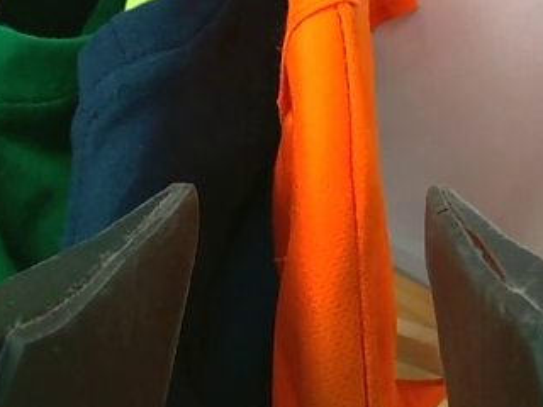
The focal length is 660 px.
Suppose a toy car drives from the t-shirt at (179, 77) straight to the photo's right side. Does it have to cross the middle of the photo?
yes
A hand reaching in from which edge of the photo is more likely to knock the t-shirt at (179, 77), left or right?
left
